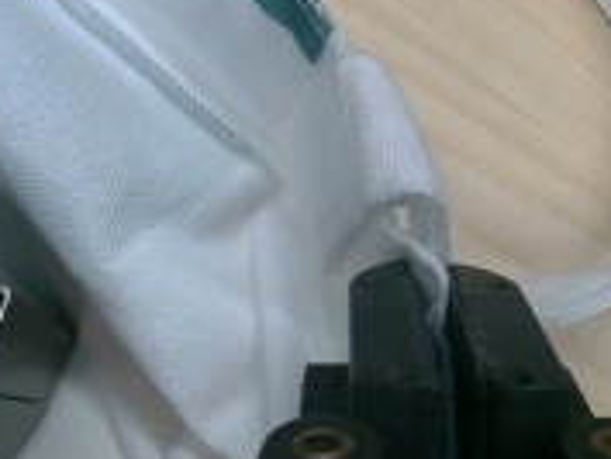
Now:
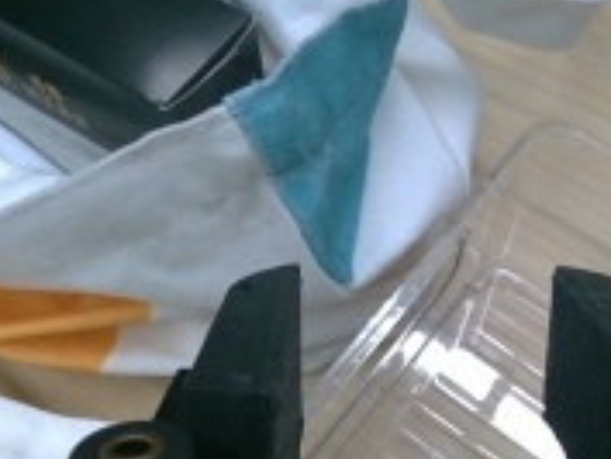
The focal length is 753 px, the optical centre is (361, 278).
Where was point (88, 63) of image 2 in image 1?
out of view
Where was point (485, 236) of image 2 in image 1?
out of view
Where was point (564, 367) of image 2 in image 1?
on the gripper
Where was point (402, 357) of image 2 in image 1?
out of view
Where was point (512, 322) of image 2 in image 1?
out of view
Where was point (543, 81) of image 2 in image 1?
[584, 210]
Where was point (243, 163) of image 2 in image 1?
out of view
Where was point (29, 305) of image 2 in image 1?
out of view
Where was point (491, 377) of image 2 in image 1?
out of view
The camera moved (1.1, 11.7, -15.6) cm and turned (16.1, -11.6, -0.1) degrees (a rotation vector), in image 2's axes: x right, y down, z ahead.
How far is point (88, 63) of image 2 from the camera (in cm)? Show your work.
In image 1: out of view, so can't triangulate
Estimated depth: about 24.2 cm
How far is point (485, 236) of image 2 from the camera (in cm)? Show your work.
In image 1: out of view, so can't triangulate
Estimated depth: about 28.0 cm
